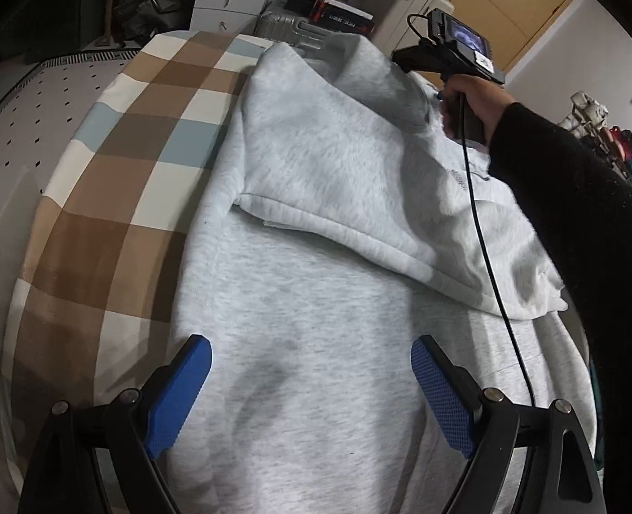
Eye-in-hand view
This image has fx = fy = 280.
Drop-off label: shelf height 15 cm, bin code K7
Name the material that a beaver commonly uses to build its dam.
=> Beavers commonly build their dams from branches and mud.
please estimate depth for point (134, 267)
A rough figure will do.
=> about 15cm
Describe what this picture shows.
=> A light-grey garment lies partly folded over a checked surface, with two blue-padded gripper jaws in the foreground and a person's hand holding a black device with a cable.
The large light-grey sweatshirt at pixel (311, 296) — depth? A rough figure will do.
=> about 18cm
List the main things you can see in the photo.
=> Grey garment, checked cloth, gripper jaws, hand holding a device, cable
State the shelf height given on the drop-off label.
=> 15 cm
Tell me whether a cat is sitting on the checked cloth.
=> No
